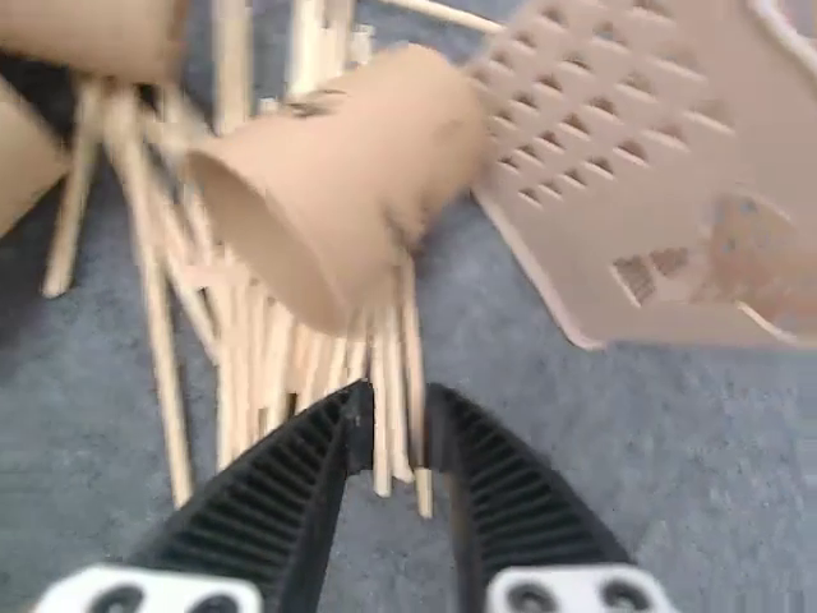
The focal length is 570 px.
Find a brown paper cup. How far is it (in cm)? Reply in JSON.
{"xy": [333, 184], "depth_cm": 15.9}
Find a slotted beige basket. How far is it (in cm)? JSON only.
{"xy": [647, 188], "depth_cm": 18.5}
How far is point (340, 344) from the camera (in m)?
0.23
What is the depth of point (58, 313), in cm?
20.6
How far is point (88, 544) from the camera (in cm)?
20.7
